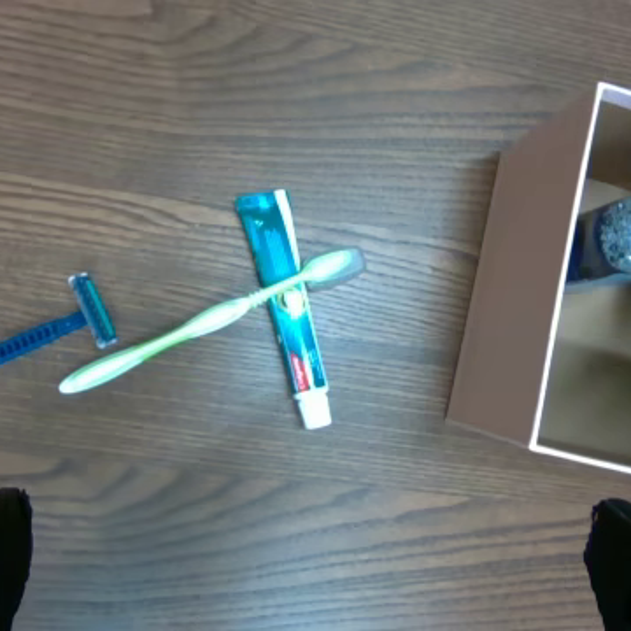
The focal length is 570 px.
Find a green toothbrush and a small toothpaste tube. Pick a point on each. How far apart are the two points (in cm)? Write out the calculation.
Green toothbrush: pixel (337, 265), depth ≈ 34.1 cm
Small toothpaste tube: pixel (263, 209), depth ≈ 34.8 cm
Difference in the image plane ≈ 5.7 cm
Depth difference = 34.8 − 34.1 = 0.7 cm
Total distance = √(difference in the image plane² + depth difference²) = √(5.7² + 0.7²) = 5.7 cm
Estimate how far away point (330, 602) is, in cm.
34.7
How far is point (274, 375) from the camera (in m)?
0.349
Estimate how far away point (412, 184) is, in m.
0.371
